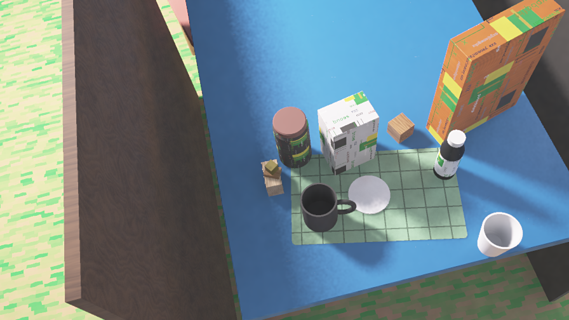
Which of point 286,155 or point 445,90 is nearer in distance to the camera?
point 445,90

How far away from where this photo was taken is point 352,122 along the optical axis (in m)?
0.930

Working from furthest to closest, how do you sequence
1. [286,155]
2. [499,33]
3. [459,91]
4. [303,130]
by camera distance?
[286,155] → [303,130] → [459,91] → [499,33]

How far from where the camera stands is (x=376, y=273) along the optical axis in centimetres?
96.0

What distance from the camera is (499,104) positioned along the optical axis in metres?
1.044

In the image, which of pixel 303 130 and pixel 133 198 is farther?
pixel 303 130

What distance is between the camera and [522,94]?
1108mm

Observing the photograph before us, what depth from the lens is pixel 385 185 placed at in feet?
3.401

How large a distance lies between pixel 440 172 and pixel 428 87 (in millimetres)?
229

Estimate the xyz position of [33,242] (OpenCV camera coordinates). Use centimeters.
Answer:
(-97.1, 32.1, 194.8)

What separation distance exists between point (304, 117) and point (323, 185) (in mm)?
134

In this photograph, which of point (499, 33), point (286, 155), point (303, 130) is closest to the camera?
point (499, 33)

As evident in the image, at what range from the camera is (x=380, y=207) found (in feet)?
3.328

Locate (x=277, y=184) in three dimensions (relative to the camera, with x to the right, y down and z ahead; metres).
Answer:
(-0.015, 0.049, 1.018)

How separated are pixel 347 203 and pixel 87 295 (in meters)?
0.499

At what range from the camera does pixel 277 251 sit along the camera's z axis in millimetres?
1001

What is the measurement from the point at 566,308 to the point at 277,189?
1190mm

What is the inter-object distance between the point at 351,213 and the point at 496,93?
1.208 ft

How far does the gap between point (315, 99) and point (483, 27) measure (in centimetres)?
41.7

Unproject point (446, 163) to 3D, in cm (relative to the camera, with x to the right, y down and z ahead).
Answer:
(31.2, 0.7, 97.4)

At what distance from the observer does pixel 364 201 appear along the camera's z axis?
3.361 ft

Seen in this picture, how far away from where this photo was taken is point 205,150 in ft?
6.526

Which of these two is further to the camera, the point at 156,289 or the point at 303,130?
the point at 303,130
